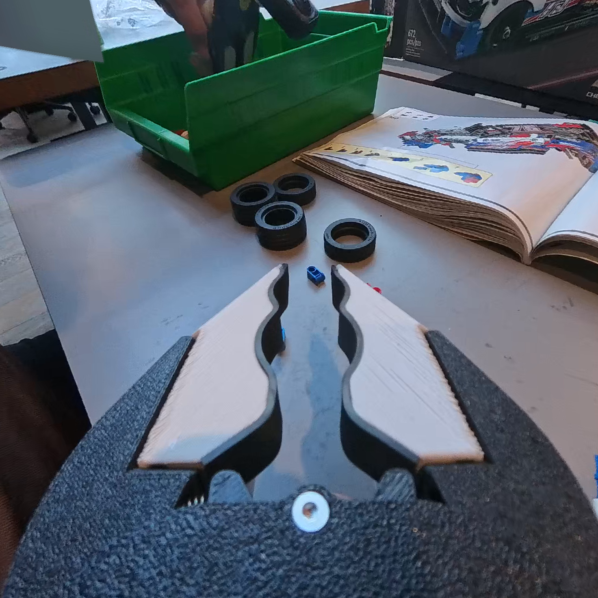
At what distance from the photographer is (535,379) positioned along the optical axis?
0.182 meters

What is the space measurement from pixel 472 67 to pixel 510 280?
18.49 inches

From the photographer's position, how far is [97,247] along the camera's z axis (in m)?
0.312

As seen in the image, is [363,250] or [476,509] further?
[363,250]

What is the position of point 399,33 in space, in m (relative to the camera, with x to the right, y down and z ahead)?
(0.184, -0.479, 0.590)

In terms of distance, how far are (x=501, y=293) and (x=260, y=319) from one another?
0.199 metres

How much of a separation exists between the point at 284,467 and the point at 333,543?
0.429ft

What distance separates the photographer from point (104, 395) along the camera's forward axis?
20.8cm

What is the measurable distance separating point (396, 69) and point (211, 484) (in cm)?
71.2

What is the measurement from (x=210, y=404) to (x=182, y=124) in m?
0.498

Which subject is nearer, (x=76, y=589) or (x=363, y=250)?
(x=76, y=589)

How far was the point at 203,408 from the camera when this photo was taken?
0.074 metres

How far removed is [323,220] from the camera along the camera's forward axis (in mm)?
305

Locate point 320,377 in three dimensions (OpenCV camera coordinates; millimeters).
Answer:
(14, 48, 199)

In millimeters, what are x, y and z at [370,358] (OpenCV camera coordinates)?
(19, 16, 86)

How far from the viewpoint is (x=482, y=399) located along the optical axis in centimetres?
7.3

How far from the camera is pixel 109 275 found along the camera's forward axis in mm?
284

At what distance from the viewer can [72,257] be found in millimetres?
306

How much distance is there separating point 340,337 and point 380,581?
0.075m

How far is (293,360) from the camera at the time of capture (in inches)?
8.25
